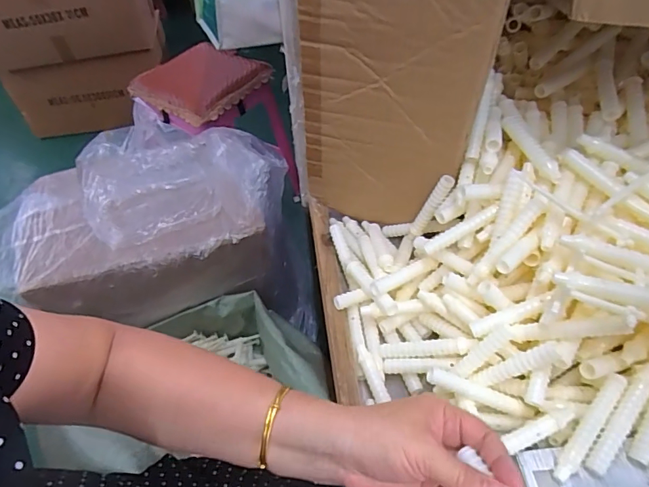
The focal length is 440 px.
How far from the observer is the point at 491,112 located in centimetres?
44.7

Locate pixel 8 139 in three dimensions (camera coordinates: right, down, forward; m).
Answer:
(-1.379, -0.455, 1.940)

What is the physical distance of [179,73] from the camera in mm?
1221

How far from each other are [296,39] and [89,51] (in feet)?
5.004

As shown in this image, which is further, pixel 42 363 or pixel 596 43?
pixel 596 43

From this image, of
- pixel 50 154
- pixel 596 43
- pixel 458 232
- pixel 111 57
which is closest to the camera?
pixel 458 232

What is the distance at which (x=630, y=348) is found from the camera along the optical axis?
36.0 centimetres

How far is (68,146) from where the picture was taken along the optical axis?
78.13 inches

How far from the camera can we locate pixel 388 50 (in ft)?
1.214

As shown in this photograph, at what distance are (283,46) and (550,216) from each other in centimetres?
49.9

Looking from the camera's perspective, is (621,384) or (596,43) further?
(596,43)

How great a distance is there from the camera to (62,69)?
1.635 meters

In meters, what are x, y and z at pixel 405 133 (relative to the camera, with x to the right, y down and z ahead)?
(0.080, -0.108, 0.435)

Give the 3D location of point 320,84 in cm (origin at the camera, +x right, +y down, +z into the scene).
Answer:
(-0.4, -15.0, 41.7)

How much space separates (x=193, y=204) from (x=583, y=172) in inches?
27.61

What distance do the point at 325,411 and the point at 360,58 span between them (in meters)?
0.290

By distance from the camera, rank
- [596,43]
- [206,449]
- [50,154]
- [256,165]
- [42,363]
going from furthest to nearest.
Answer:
[50,154] → [256,165] → [596,43] → [206,449] → [42,363]

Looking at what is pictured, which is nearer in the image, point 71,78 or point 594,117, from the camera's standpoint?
point 594,117

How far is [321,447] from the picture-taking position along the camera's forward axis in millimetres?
296

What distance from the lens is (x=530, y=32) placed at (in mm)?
477

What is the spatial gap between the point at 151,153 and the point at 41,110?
1.180m

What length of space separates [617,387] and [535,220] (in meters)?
0.148

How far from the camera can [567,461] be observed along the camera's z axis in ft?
1.058
